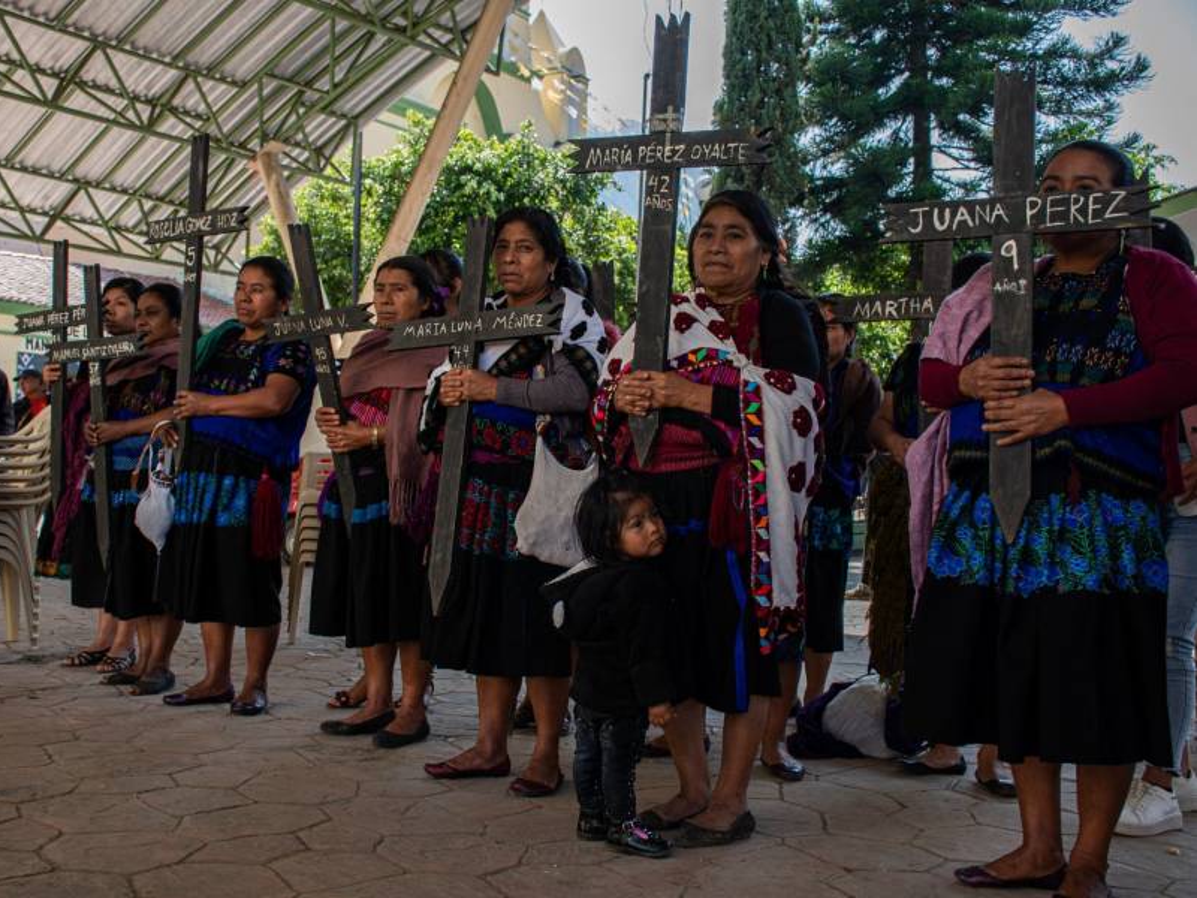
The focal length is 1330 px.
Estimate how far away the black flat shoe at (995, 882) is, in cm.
322.9
